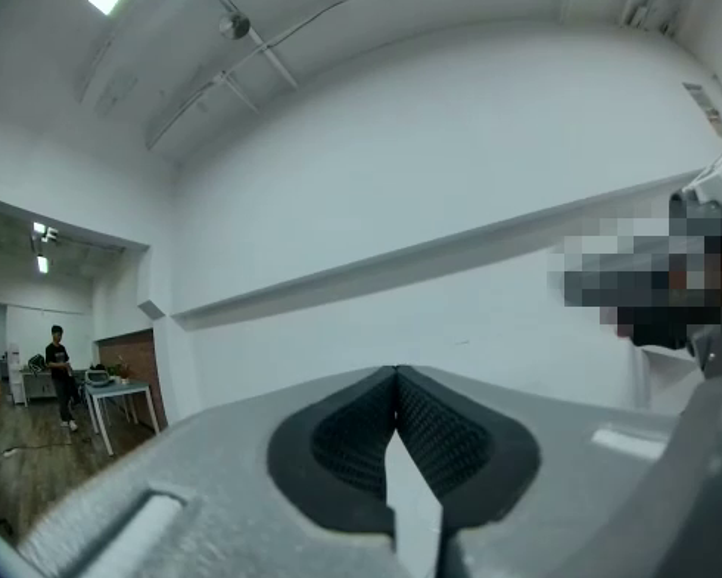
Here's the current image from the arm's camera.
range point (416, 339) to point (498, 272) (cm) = 53.8
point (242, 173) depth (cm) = 156.9
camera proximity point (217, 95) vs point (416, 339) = point (416, 339)
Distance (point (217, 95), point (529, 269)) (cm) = 272.1
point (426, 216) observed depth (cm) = 96.9
